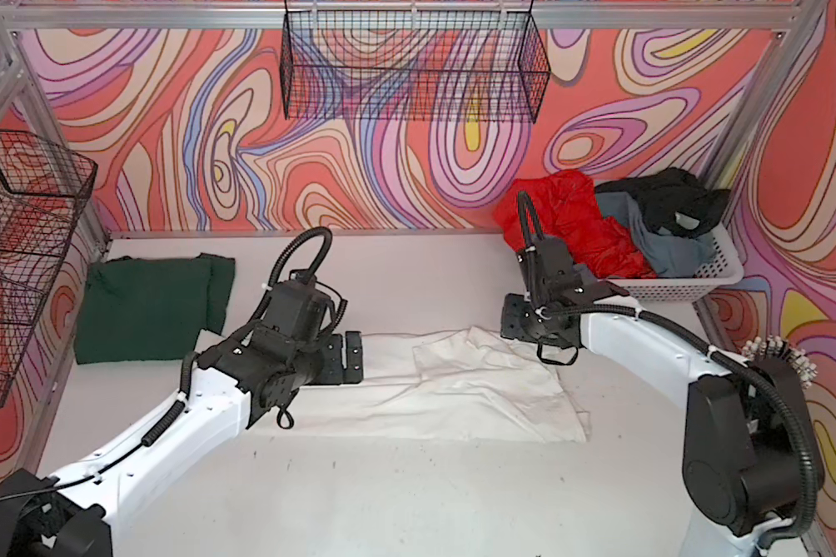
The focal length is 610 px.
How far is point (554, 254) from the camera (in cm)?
77.6
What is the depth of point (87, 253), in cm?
125.9
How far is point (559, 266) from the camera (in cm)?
77.5
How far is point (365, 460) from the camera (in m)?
0.928
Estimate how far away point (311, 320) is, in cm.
67.0
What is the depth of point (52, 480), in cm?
45.1
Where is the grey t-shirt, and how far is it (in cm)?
(667, 254), 107.6 cm
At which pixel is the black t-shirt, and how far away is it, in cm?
(676, 203), 113.5 cm
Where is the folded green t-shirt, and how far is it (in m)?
(121, 315), 1.087 m
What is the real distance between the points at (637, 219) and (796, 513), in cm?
68.6
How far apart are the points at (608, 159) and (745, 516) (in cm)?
82.3
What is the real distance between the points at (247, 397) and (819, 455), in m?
0.499
